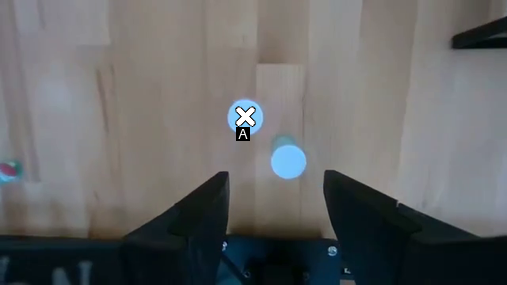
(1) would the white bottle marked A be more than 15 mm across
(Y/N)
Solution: Y
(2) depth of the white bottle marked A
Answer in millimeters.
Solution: around 187 mm
